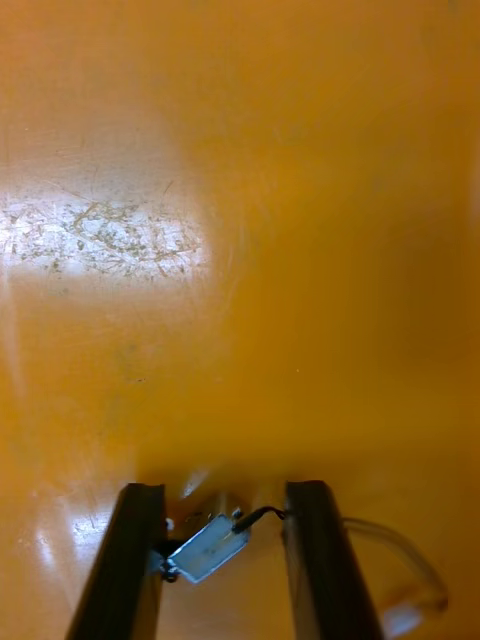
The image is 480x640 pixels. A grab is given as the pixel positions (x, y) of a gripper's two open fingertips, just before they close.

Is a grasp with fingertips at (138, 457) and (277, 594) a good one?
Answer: Yes

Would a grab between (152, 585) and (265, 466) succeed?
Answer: Yes

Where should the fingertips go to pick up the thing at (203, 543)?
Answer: [[171, 484], [249, 571]]

